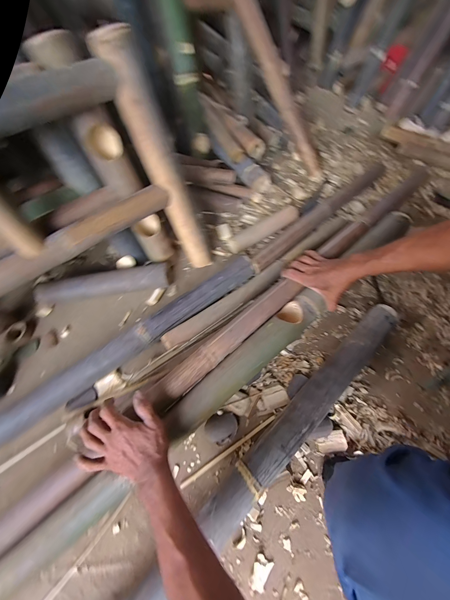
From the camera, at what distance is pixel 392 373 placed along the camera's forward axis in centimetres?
55.6

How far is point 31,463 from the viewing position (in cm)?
50.5

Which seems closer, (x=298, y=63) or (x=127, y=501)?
(x=127, y=501)

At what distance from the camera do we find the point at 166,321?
1.933 feet

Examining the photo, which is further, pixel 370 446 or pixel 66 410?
pixel 66 410

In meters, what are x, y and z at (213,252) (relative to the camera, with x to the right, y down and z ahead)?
(-0.038, -0.153, 0.751)

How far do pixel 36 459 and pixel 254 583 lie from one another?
488mm

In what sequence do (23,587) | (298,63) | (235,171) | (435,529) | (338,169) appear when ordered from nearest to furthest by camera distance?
(435,529) → (23,587) → (235,171) → (338,169) → (298,63)

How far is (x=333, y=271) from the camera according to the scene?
0.493 metres

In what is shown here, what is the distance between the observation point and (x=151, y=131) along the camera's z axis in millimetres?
488

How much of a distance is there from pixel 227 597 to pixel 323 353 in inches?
17.76

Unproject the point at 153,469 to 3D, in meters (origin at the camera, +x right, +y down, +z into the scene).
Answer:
(-0.113, 0.268, 0.373)

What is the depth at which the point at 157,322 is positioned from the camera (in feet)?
1.899

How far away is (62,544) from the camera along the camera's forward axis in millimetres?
410

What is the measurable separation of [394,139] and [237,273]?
35.92 inches

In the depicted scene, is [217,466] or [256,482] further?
[217,466]

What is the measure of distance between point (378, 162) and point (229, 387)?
3.383 ft

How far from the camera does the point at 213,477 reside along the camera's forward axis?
475 millimetres

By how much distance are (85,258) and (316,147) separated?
3.192 feet

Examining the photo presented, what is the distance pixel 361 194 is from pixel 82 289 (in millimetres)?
961

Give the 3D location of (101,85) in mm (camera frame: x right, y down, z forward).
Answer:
(-230, -400, 441)

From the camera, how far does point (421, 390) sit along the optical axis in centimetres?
53.2

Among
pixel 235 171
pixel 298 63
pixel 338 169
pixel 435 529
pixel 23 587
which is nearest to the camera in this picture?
pixel 435 529
